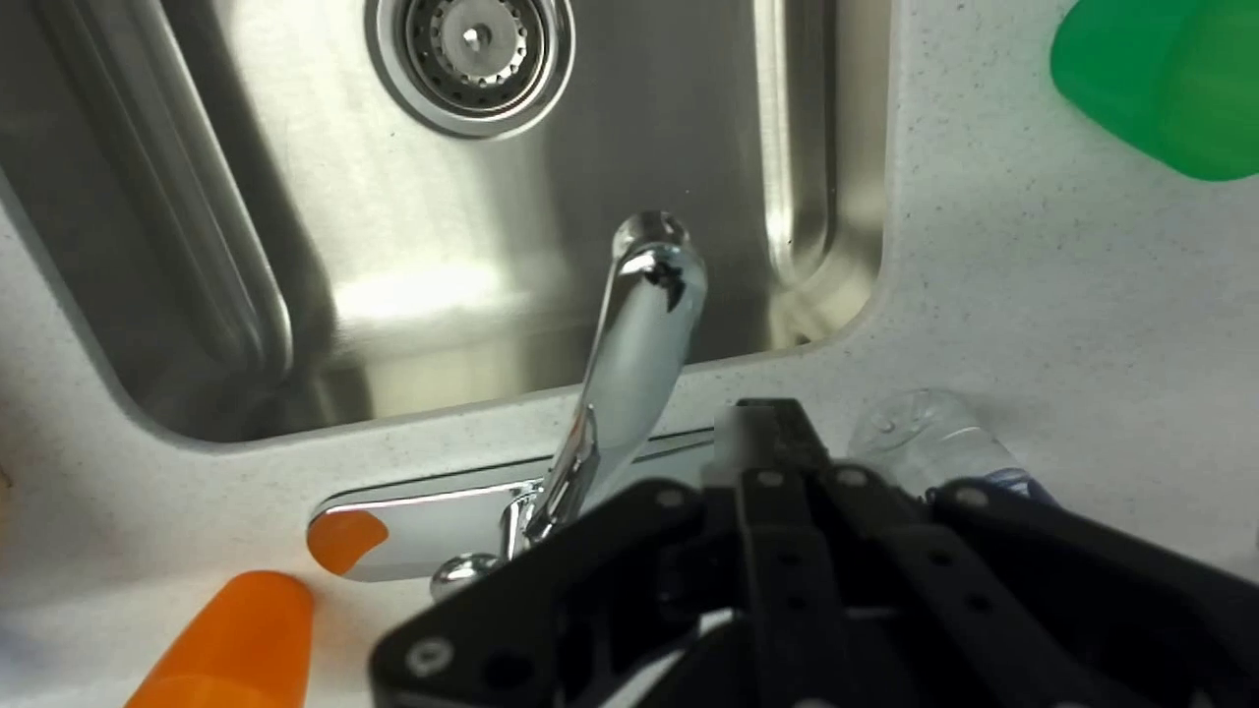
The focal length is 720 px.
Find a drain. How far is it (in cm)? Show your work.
Pixel: (474, 55)
Opposite edges: (379, 68), (568, 68)
Size in the image = 568 - 379 = 189 px
Actual size ≈ 11.4 cm
Distance from the camera = focal length · actual size / size in the image = 720 · 11.4 / 189 = 43.4 cm
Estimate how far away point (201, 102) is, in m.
0.418
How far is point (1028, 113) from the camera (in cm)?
32.5
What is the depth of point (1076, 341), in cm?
38.6
